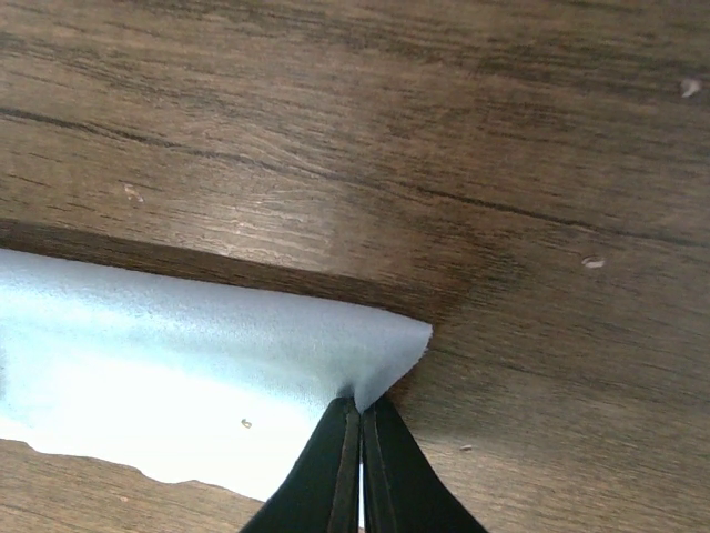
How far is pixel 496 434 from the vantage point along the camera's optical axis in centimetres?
9.2

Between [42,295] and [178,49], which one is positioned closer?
[178,49]

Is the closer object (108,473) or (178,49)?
(178,49)

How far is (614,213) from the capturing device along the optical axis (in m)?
0.067

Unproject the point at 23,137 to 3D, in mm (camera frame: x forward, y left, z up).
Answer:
(82, 63, 25)

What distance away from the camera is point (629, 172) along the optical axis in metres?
0.064

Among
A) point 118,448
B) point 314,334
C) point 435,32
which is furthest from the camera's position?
point 118,448

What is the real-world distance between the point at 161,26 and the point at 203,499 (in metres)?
0.121

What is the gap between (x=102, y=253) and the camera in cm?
9.1

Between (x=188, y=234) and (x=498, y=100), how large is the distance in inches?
2.38

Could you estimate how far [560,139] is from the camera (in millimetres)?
64

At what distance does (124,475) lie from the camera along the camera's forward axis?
0.417 ft

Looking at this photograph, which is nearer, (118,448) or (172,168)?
(172,168)

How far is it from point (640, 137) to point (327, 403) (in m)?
0.075

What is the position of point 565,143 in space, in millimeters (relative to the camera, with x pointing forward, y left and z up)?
(64, -32, 18)

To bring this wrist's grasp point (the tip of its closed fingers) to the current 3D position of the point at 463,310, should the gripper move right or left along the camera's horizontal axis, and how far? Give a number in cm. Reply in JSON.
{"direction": "right", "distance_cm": 1.9}

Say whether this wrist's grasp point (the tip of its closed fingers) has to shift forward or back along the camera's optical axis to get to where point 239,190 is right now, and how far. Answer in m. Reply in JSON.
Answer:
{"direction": "back", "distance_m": 0.017}

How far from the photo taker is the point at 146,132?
7.6 cm

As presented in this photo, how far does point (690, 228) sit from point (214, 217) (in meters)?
0.080

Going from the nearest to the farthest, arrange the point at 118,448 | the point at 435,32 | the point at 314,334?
1. the point at 435,32
2. the point at 314,334
3. the point at 118,448

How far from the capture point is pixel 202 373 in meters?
0.097

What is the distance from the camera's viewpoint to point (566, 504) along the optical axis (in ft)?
0.319

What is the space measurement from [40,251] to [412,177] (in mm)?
82

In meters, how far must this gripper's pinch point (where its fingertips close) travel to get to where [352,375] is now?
0.014

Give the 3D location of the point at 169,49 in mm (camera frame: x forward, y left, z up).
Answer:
(69, 30, 35)

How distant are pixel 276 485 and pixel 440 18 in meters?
0.112

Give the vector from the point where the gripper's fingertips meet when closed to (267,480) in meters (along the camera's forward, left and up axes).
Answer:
(0.018, 0.024, -0.022)
